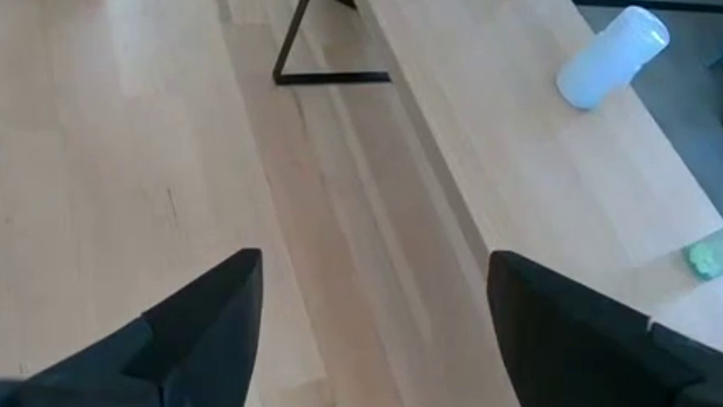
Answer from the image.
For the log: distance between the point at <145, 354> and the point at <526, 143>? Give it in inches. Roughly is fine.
Around 12 in
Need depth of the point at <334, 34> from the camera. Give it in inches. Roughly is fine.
Around 21 in
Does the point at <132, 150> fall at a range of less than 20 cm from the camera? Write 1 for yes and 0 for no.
0
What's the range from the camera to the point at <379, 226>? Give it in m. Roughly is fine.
Around 0.44 m
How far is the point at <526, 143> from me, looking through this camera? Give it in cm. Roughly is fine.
Around 33 cm
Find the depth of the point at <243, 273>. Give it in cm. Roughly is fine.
Around 9 cm
